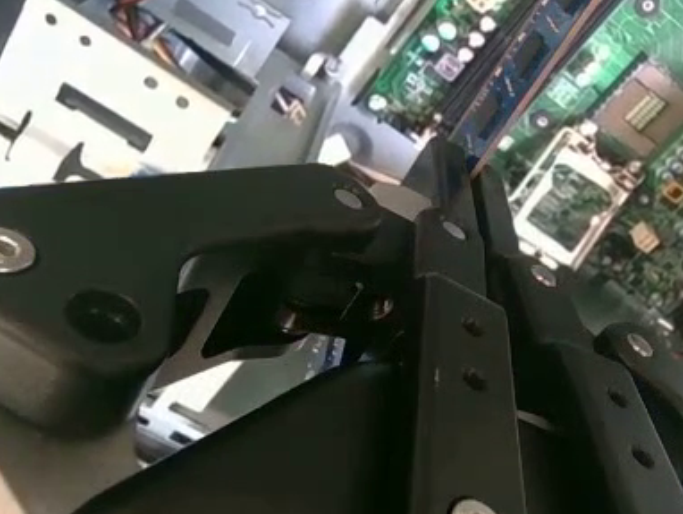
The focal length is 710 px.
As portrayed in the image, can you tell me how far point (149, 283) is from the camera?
7.9 centimetres

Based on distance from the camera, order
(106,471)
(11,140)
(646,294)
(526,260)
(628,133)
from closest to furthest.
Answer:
(106,471)
(526,260)
(11,140)
(628,133)
(646,294)

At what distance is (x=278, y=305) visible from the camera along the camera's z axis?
0.361 ft

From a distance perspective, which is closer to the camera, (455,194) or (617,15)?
(455,194)

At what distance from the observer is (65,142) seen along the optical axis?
222 mm

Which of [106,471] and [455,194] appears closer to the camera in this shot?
[106,471]

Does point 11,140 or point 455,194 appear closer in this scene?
point 455,194

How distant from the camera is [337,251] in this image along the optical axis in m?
0.107

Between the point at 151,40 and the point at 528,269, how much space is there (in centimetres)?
23.8

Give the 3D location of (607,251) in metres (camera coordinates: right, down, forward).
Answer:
(0.151, -0.003, 0.389)

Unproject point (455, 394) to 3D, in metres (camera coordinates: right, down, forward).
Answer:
(0.012, 0.015, 0.077)

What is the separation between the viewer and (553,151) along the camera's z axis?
351 mm

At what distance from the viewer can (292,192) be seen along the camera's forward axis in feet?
0.351

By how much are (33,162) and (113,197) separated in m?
0.151

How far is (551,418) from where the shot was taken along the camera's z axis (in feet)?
0.293

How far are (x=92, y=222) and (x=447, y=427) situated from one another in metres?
0.045

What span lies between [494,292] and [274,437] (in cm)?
5.5

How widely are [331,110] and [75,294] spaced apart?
0.260 meters

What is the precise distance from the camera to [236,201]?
3.91 inches

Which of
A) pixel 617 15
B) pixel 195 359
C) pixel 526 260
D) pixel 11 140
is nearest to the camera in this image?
pixel 195 359

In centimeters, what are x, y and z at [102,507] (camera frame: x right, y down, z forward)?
(-1.9, 2.0, 6.1)

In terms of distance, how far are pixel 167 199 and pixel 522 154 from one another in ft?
0.982

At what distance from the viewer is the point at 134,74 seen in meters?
0.207
